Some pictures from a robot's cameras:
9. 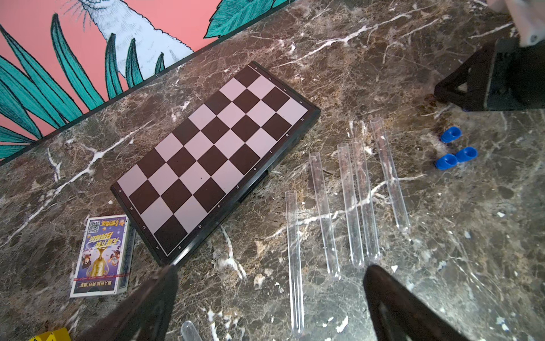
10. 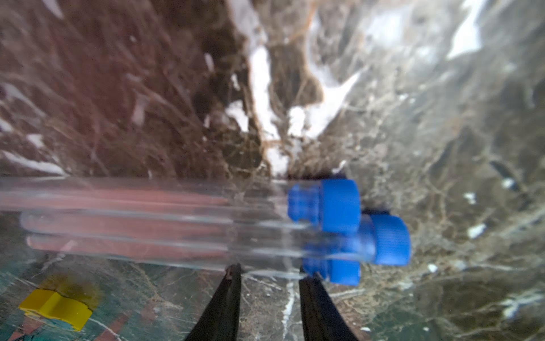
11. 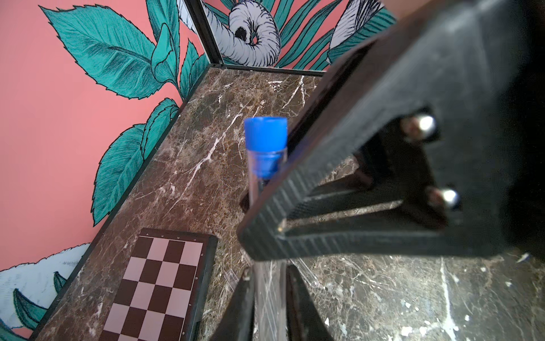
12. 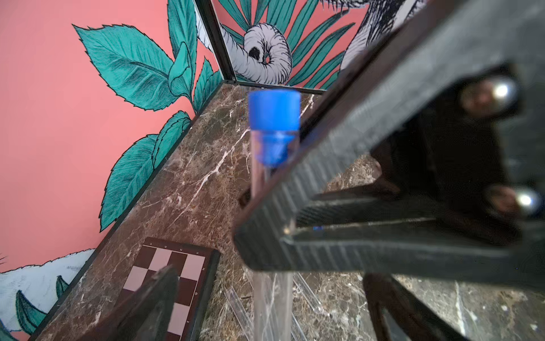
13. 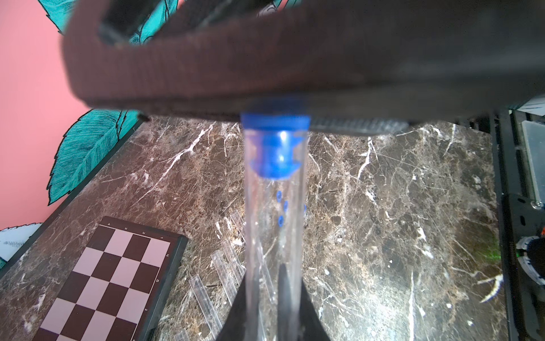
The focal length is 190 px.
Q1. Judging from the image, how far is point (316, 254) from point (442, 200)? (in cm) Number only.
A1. 24.7

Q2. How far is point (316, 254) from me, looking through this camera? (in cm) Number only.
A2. 30.7

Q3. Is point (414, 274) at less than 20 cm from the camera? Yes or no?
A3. no

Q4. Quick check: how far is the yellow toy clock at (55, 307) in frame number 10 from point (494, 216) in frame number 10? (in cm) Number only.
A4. 31.1

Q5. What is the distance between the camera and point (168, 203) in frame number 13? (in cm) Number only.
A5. 35.4

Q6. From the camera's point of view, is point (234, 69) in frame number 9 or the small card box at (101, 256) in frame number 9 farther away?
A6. point (234, 69) in frame number 9

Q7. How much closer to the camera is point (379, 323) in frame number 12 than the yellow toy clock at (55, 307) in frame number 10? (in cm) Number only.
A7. 9.0

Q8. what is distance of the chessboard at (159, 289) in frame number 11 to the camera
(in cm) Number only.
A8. 30.0

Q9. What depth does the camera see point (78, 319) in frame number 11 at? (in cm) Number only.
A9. 32.7

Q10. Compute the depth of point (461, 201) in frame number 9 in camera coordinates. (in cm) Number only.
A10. 24.5

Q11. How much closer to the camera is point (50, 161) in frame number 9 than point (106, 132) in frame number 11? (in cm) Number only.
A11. 8.9

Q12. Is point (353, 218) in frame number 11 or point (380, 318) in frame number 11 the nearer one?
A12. point (353, 218) in frame number 11

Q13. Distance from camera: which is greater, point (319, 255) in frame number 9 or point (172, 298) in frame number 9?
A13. point (319, 255) in frame number 9

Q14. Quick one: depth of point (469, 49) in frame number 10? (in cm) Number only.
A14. 4.1

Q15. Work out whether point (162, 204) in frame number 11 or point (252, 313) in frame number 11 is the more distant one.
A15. point (162, 204) in frame number 11

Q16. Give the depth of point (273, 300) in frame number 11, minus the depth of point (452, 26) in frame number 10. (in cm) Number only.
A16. 3.1

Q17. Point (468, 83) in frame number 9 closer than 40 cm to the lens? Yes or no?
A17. yes

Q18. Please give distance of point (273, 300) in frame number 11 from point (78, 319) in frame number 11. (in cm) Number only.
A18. 46.2

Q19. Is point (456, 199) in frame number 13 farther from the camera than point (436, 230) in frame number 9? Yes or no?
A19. yes

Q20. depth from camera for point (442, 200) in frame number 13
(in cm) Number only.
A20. 33.8

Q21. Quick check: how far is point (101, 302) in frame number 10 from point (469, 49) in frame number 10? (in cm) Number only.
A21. 28.2

